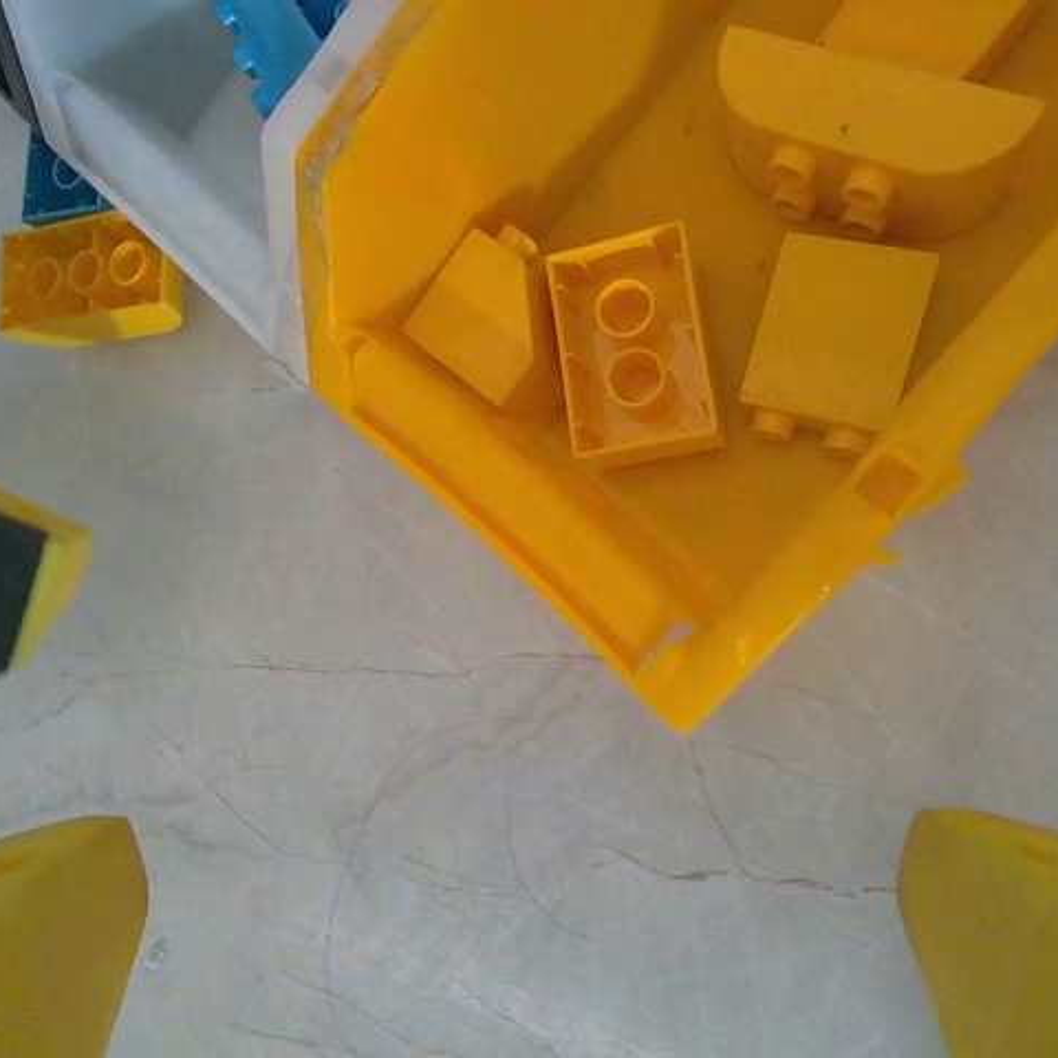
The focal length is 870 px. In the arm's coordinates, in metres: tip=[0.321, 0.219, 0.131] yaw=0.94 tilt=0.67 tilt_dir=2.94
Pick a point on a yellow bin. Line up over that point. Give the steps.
Yellow bin: pixel (563, 120)
Going straight down, the gripper lands at: (679, 748)
Error right in the image ~ -0.015 m
Error up in the image ~ 0.141 m
Image right, in the arm's axes = (cos(yaw), sin(yaw)) = (cos(0.94), sin(0.94)) = (0.590, 0.808)
Image up, in the arm's axes = (-sin(yaw), cos(yaw)) = (-0.808, 0.590)
Move = error right * image right + error up * image up = -0.015 * (0.590, 0.808) + 0.141 * (-0.808, 0.590) = (-0.123, 0.071) m
Target = tip + move = (0.321, 0.219) + (-0.123, 0.071) = (0.198, 0.290) m
Distance to move = sqrt((-0.123)**2 + 0.071**2) = 0.142 m
Lined up already (within 0.02 m)? 0.142 >= 0.02, so no
